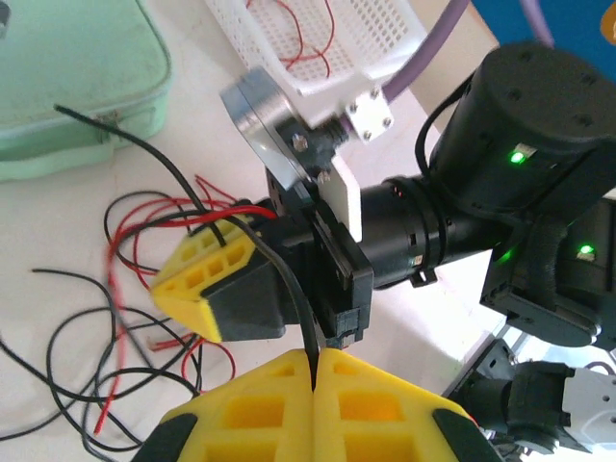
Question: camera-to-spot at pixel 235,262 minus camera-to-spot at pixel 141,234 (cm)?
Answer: -20.8 cm.

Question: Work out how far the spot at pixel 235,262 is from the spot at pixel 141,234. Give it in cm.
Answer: 25.0 cm.

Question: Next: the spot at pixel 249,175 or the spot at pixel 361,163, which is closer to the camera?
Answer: The spot at pixel 249,175.

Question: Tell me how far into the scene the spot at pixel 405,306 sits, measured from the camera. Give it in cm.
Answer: 50.5 cm.

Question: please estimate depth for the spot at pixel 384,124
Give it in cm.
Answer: 14.5 cm.

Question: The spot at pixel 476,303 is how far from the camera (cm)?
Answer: 55.9 cm.

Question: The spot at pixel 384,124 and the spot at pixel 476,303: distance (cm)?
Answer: 49.2 cm.

